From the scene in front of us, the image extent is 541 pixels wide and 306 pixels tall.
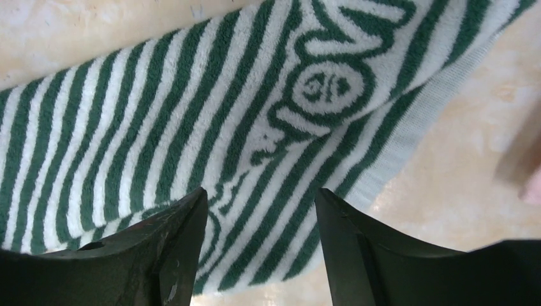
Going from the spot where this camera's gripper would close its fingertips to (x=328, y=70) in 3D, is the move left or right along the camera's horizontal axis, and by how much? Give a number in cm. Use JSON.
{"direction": "right", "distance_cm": 3.7}

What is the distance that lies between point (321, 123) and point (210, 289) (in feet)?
0.52

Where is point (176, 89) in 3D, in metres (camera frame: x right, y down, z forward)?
(-0.059, -0.041, 0.172)

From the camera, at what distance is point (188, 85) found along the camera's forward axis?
0.17 meters

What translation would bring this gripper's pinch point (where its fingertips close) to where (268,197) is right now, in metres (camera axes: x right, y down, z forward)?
(0.002, 0.010, 0.045)

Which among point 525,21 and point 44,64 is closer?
point 525,21

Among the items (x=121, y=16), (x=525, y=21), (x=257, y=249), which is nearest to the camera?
(x=525, y=21)

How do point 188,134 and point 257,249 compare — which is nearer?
point 188,134

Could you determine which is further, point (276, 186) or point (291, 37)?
point (276, 186)

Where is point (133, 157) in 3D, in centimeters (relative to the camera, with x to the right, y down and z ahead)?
(-9.3, 0.2, 18.7)

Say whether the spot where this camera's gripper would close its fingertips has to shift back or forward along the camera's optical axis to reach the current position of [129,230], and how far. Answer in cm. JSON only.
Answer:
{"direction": "back", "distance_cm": 6.0}

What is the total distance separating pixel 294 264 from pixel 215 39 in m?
0.16

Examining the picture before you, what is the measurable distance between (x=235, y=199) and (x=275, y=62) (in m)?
0.10

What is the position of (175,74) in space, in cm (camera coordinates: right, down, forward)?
(-5.9, -4.9, 16.9)

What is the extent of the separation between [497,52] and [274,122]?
127mm

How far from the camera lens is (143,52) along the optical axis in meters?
0.16

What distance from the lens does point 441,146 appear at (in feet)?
0.54

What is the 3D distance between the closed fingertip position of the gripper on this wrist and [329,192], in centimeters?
3.6

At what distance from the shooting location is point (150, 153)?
18.5 cm

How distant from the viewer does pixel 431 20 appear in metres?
0.14

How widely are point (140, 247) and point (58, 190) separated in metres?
0.18

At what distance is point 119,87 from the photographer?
0.565 ft

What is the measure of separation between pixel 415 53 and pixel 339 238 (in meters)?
0.11

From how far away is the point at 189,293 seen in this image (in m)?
0.11

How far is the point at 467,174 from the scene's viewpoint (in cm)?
16.7

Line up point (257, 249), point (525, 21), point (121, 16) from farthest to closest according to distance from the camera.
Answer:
point (257, 249), point (121, 16), point (525, 21)

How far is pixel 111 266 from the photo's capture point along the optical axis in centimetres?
5.7
